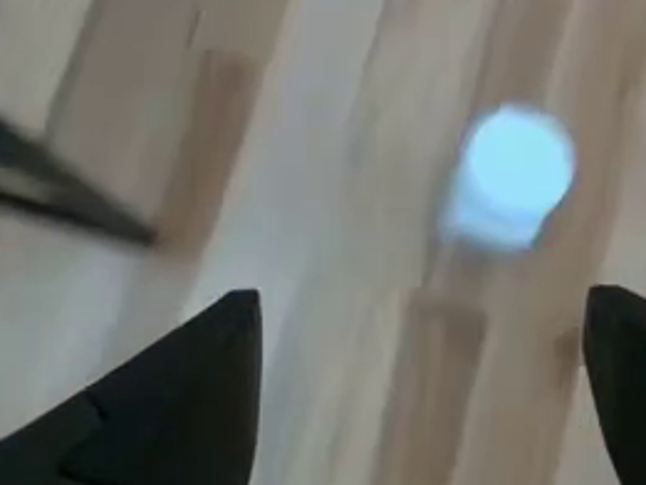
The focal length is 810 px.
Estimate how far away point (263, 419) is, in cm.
34.8
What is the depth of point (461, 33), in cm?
38.7
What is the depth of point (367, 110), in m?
0.38
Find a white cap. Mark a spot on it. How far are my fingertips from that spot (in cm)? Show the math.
Where the fingertips would meet: at (423, 327), depth ≈ 11.0 cm
White cap: at (516, 167), depth ≈ 28.6 cm
Forward = object depth - fingertip depth = 28.6 - 11.0 = 17.6 cm
Right of the fingertips ≈ 4.9 cm
Down from the fingertips ≈ -2.6 cm
Total distance = sqrt(forward^2 + right^2 + down^2) = sqrt(17.6^2 + 4.9^2 + (-2.6)^2) = 18.5 cm
